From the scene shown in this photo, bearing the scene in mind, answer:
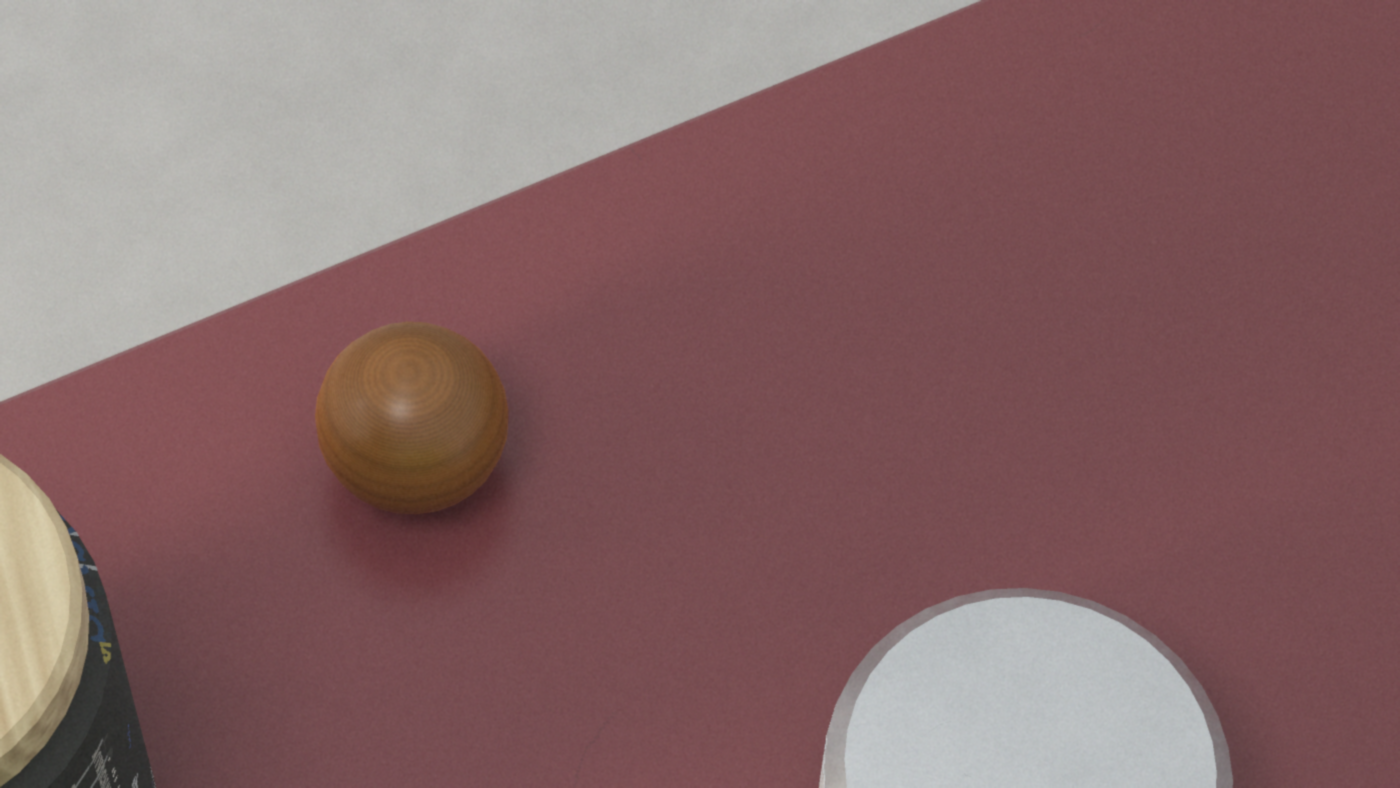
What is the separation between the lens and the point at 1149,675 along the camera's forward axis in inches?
30.92

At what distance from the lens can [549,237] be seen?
872 mm

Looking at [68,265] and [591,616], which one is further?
[68,265]

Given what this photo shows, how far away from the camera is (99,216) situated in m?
1.69

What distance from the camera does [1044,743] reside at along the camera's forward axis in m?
0.78

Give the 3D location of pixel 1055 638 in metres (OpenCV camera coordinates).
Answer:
(0.075, 0.051, 0.789)

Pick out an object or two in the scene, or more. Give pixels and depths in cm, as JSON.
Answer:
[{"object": "ball", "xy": [411, 418], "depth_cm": 80.3}]

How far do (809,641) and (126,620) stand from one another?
0.492 feet

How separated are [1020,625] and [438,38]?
3.250ft

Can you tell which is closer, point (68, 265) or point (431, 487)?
point (431, 487)

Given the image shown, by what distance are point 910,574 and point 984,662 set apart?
0.05 m

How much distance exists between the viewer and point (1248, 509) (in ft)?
2.77

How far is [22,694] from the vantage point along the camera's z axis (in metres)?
0.68

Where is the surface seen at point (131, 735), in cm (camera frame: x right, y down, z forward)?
(-11.2, 6.8, 74.2)

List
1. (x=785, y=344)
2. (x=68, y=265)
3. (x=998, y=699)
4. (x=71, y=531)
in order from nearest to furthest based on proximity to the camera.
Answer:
(x=71, y=531), (x=998, y=699), (x=785, y=344), (x=68, y=265)

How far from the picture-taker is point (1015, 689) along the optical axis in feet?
2.57

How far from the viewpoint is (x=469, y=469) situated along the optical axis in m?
0.81

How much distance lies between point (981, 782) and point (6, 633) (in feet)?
0.68
